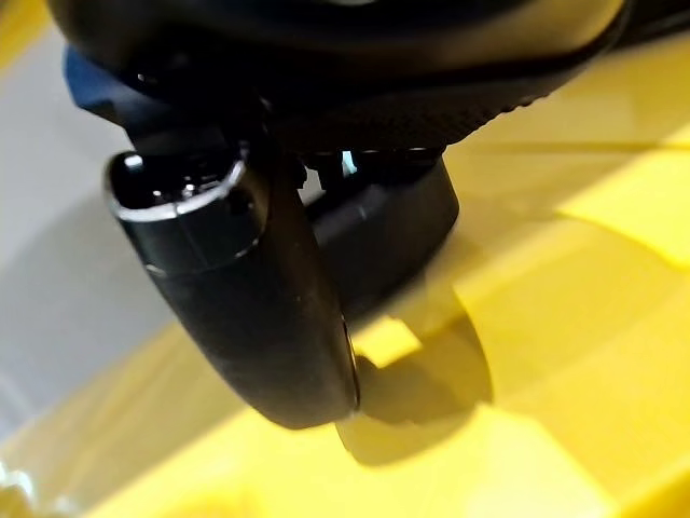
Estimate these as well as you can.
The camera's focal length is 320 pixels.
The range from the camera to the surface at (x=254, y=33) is 40 millimeters.
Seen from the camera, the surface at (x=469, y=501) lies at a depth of 95 millimeters.
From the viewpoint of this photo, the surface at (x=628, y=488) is 79 millimeters away.
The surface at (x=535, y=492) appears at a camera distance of 89 millimeters.
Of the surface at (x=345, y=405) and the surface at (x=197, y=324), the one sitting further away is the surface at (x=345, y=405).
